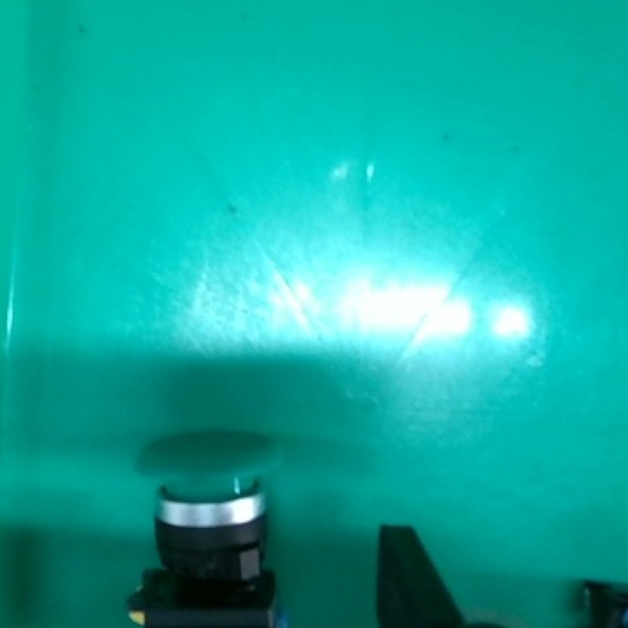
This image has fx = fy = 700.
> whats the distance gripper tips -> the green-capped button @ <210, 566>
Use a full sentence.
The distance separating the green-capped button @ <210, 566> from the fingertips is 11 millimeters.
